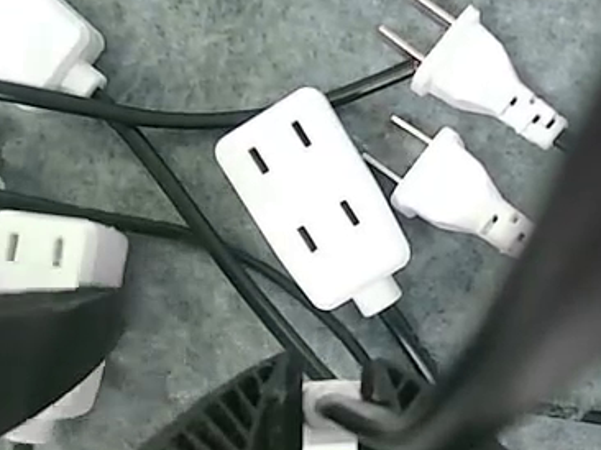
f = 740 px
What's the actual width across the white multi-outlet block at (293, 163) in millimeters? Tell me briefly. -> Just about 29mm.
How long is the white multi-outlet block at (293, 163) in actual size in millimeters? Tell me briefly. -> 56mm.
